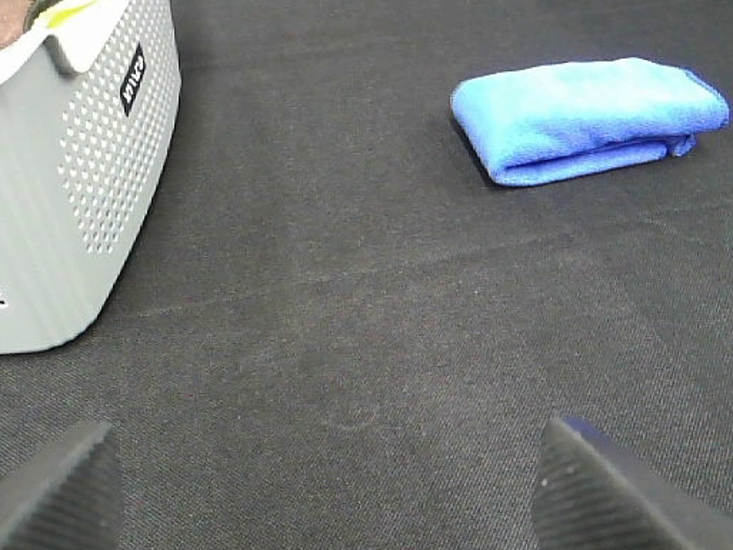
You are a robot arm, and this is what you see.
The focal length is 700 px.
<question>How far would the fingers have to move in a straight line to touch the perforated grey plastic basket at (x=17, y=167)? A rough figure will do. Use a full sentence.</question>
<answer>The gap between the jaw tips and the perforated grey plastic basket at (x=17, y=167) is about 28 centimetres.</answer>
